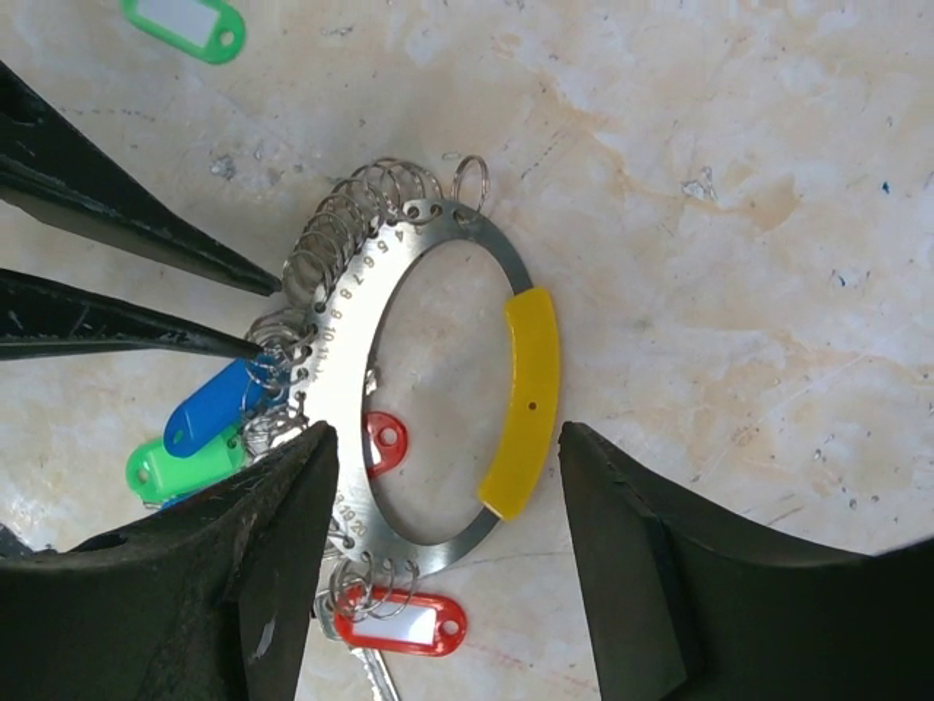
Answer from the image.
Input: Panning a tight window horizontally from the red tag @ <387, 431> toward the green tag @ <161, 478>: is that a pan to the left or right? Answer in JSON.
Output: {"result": "left"}
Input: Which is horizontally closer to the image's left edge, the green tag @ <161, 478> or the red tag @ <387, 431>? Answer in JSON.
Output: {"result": "the green tag"}
